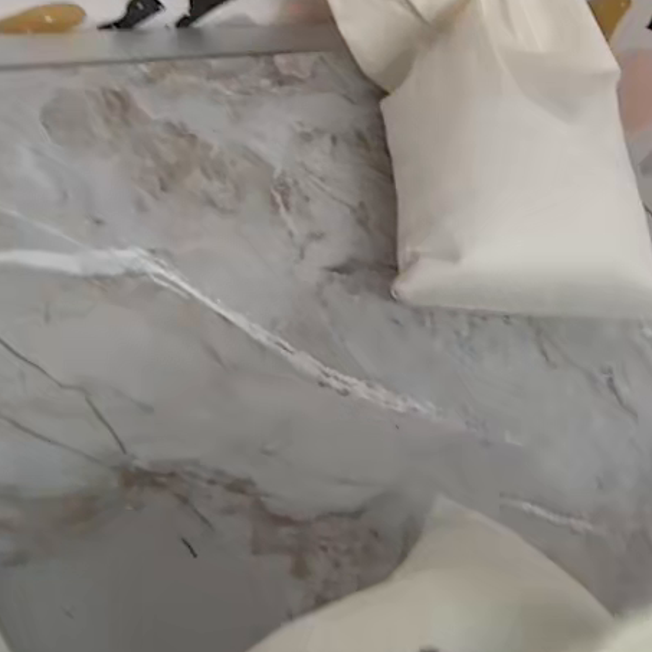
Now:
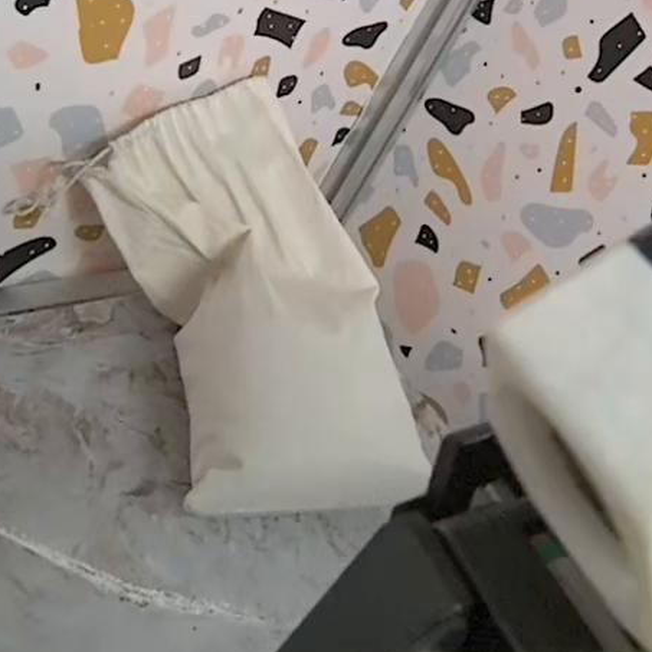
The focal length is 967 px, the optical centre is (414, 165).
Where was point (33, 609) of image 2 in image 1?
[232, 382]
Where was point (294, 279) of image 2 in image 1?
[524, 53]
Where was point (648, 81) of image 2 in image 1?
out of view
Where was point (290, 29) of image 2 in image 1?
out of view
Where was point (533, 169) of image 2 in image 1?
out of view
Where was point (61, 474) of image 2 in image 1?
[261, 237]
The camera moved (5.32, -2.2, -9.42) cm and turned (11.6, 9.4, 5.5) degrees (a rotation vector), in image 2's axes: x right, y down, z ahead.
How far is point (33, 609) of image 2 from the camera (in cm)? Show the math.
Match in image 1: (232, 382)
Lens distortion: small, but non-square pixels can throw off triangulation
Estimated depth ≈ 47.2 cm
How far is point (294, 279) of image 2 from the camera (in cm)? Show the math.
Match in image 1: (524, 53)
Lens distortion: small, but non-square pixels can throw off triangulation
Estimated depth ≈ 65.9 cm
